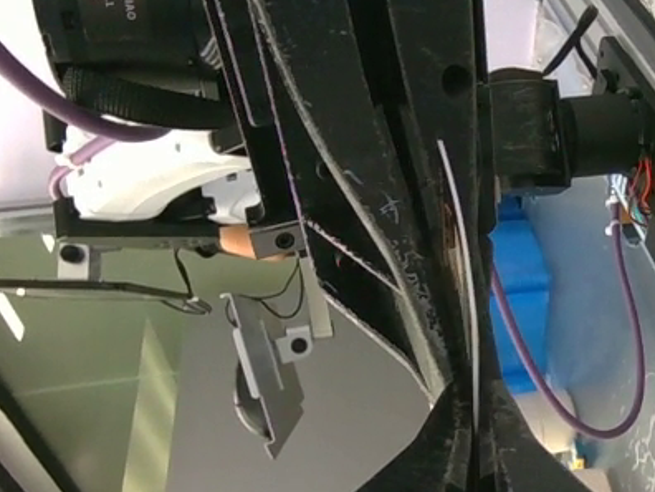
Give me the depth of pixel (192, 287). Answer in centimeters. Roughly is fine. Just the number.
108

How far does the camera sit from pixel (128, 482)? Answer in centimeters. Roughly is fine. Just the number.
397

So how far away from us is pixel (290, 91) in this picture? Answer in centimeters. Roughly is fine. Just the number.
17

